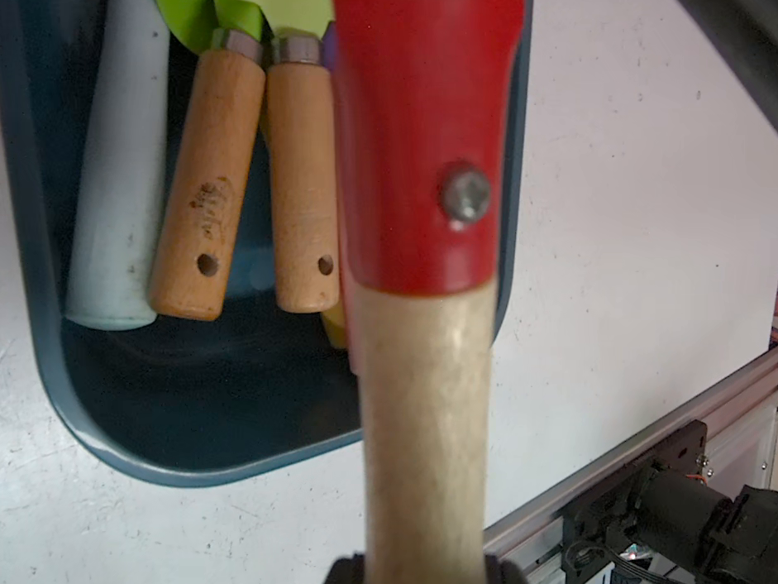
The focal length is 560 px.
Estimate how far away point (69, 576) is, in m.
0.21
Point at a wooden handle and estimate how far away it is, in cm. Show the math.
Location: (188, 284)
Endpoints: (181, 317), (235, 52)
Span in pixels = √((235 − 181)² + (317 − 52)²) = 270 px
Actual span ≈ 7.9 cm
Depth = focal length × actual span / span in pixels = 560 × 7.9 / 270 = 16.4 cm
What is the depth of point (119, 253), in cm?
16.6
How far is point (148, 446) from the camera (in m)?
0.15
